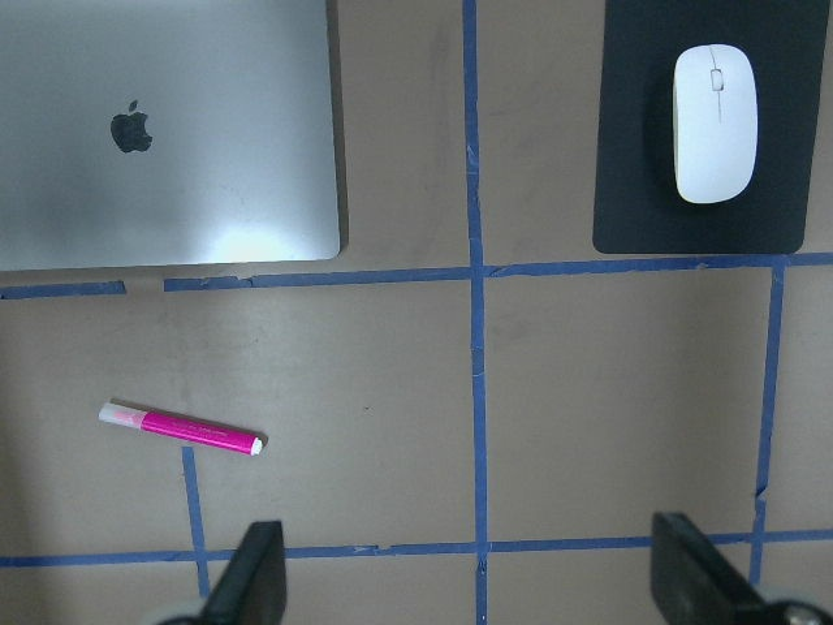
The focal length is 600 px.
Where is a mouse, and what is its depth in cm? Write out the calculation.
Pixel: (715, 123)
Edge pixels: (715, 44), (715, 202)
Apparent size = 202 - 44 = 158 px
True size: about 11.3 cm
Depth = focal length * true size / apparent size = 600 * 11.3 / 158 = 42.9 cm
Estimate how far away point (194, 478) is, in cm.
51.3
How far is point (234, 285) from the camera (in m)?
0.482
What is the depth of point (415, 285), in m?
0.481
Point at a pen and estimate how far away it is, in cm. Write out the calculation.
Pixel: (182, 426)
Edge pixels: (100, 409), (262, 447)
Apparent size = sqrt((262 - 100)^2 + (447 - 409)^2) = 166 px
True size: about 13.9 cm
Depth = focal length * true size / apparent size = 600 * 13.9 / 166 = 50.2 cm
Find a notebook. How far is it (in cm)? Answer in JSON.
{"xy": [163, 132], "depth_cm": 45.3}
